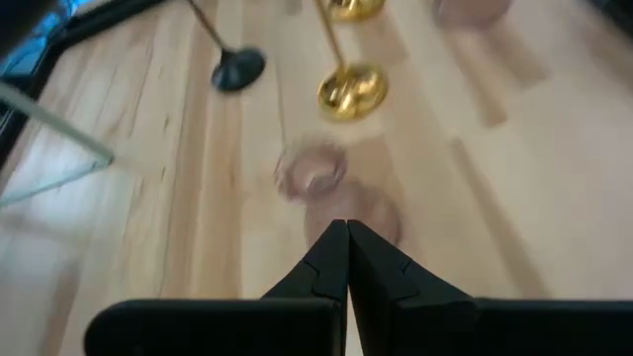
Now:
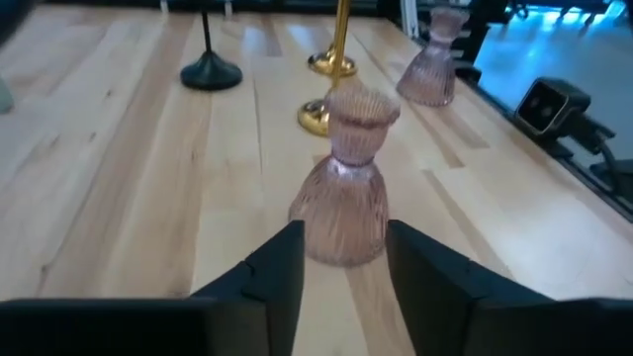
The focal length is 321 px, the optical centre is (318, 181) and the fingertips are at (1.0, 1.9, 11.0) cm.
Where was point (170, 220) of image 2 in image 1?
[222, 252]
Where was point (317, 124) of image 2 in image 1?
[335, 111]
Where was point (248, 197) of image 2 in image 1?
[277, 215]
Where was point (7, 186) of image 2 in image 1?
[124, 237]
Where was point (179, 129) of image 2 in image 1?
[219, 148]
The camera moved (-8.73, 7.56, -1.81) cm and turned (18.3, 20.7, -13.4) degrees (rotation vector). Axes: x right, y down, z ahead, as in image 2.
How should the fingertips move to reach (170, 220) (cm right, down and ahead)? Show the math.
Same point in image 1: (222, 252)
Lens distortion: small
Without the rotation = (222, 252) rotated by (-18.3, -20.7, 13.4) degrees = (10, 353)
Parallax in x = 10 - 170 = -160 px
Pixels from centre = 10 - 318 = -308 px
Depth = (focal length × move right - pixels from centre × move ahead) / parallax = (321 × (-8.73) - (-308) × (-1.81)) / (-160) = (-2802.33 - 557.48) / (-160) = -3359.81 / (-160) = 21.0 cm
Right of the camera = (x - centre x) × depth / focal length = (170 - 318) × 21.0 / 321 = -9.7 cm
Down from the camera = (y - centre y) × depth / focal length = (220 - 181) × 21.0 / 321 = 2.6 cm
Offset = (right, down, depth) - fingertips = (-9.7, 2.6, 21.0) - (1.0, 1.9, 11.0) = (-10.7, 0.7, 10.0) cm
Between the fingers? no
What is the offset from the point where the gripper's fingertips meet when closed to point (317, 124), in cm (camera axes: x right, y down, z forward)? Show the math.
Same point in image 1: (335, 111)
Lens distortion: small
Without the rotation = (335, 111) rotated by (-18.3, -20.7, 13.4) degrees = (221, 206)
Parallax in x = 221 - 317 = -96 px
Pixels from centre = 221 - 318 = -97 px
Depth = (focal length × move right - pixels from centre × move ahead) / parallax = (321 × (-8.73) - (-97) × (-1.81)) / (-96) = (-2802.33 - 175.57) / (-96) = -2977.9 / (-96) = 31.0 cm
Right of the camera = (x - centre x) × depth / focal length = (317 - 318) × 31.0 / 321 = -0.1 cm
Down from the camera = (y - centre y) × depth / focal length = (124 - 181) × 31.0 / 321 = -5.5 cm
Offset = (right, down, depth) - fingertips = (-0.1, -5.5, 31.0) - (1.0, 1.9, 11.0) = (-1.1, -7.4, 20.0) cm
Between the fingers? no
